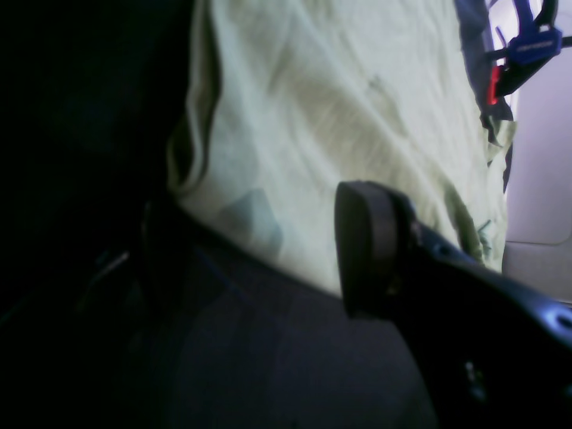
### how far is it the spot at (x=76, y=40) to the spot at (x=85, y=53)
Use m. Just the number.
0.004

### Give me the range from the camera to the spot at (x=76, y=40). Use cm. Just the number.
8.7

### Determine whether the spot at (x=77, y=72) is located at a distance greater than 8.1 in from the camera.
no

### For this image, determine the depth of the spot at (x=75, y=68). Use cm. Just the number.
8.7

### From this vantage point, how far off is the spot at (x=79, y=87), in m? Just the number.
0.089

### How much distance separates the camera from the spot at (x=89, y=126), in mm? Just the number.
91

